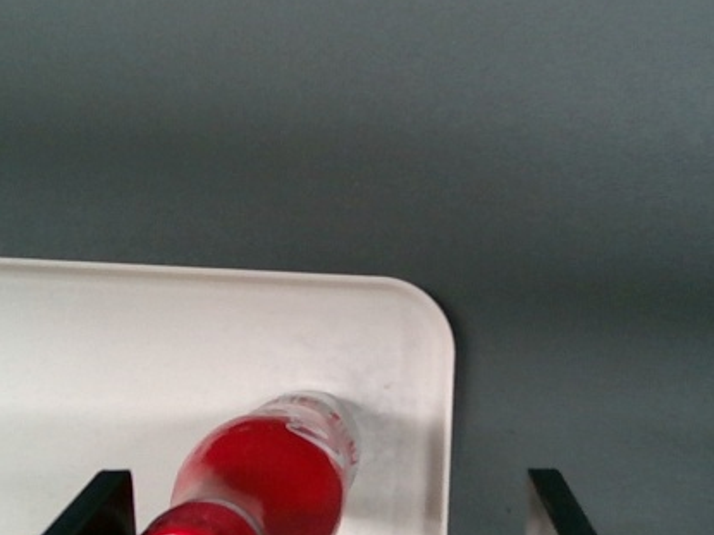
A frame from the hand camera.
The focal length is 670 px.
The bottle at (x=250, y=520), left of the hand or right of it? left
